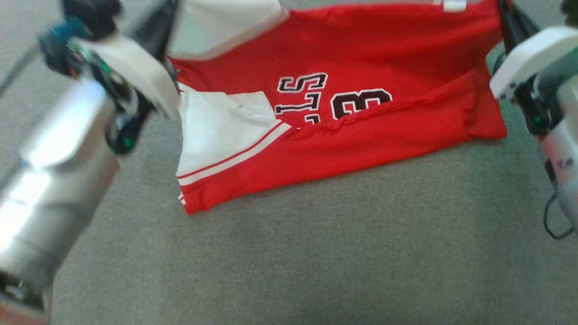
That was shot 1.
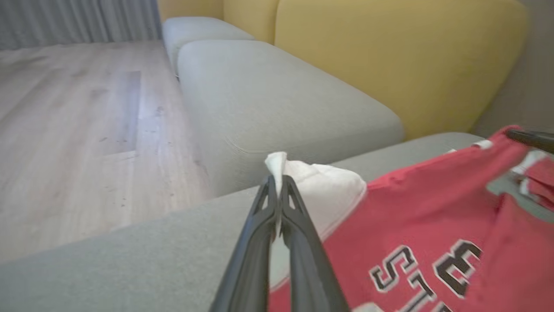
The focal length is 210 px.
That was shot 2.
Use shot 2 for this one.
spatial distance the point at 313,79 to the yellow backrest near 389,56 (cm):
25.4
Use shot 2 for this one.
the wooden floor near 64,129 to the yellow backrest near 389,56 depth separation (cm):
35.0
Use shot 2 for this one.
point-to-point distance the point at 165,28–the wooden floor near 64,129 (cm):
122.5
